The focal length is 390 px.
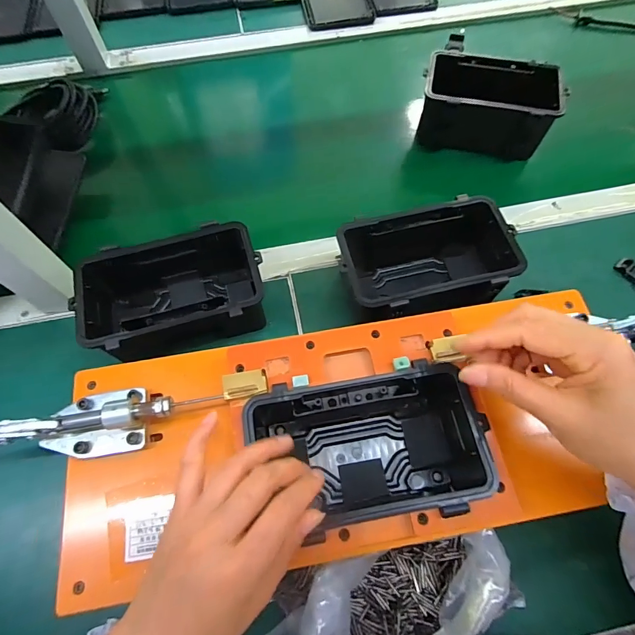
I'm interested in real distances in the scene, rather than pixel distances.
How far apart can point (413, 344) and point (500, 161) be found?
359 mm

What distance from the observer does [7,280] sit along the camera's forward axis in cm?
39.0

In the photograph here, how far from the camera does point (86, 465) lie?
30.5cm

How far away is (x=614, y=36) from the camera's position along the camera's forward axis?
2.169 ft

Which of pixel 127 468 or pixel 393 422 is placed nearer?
pixel 127 468

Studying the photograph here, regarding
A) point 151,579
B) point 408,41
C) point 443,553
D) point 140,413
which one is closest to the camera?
point 151,579

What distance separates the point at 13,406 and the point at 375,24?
81.5 centimetres

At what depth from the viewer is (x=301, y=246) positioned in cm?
50.2

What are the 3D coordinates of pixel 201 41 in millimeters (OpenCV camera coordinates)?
(-199, -472, 663)

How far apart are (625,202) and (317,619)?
0.586 metres

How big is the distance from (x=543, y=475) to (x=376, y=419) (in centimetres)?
14.4

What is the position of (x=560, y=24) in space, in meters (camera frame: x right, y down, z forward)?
(0.423, -0.509, 0.674)

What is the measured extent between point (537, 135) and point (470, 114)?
9.0 centimetres

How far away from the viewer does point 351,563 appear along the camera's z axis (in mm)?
317

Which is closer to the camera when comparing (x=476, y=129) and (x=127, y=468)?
(x=127, y=468)

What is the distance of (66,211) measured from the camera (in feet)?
1.573

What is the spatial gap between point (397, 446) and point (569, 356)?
0.179m

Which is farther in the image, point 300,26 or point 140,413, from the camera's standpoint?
point 300,26

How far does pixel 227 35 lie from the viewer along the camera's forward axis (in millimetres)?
666

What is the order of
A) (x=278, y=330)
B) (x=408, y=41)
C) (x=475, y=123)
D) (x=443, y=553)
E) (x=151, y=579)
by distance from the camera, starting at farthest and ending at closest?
(x=408, y=41) > (x=475, y=123) > (x=278, y=330) > (x=443, y=553) > (x=151, y=579)

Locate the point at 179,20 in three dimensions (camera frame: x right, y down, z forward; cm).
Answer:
(-24.0, -51.9, 67.8)

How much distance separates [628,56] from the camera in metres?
0.671

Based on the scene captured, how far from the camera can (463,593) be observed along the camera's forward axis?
310 millimetres
